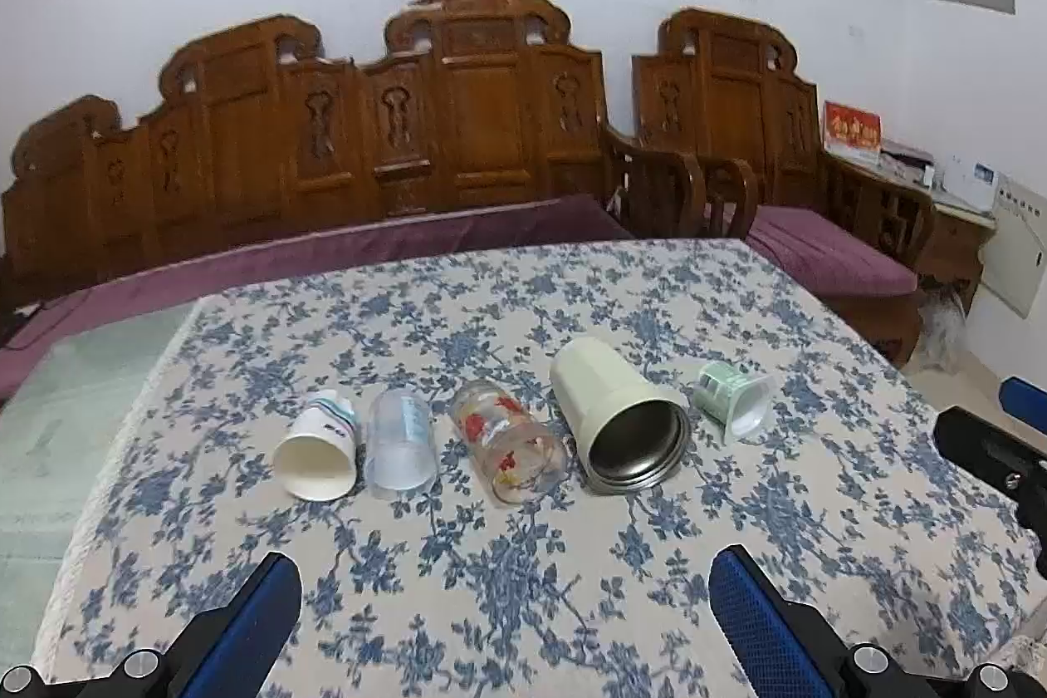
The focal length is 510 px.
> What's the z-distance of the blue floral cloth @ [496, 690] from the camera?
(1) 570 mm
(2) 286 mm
(2)
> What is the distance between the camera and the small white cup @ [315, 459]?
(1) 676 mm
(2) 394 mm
(2)
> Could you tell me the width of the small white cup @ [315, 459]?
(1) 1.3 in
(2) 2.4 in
(2)
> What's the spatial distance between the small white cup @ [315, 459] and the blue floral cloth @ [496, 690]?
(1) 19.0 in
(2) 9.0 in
(2)
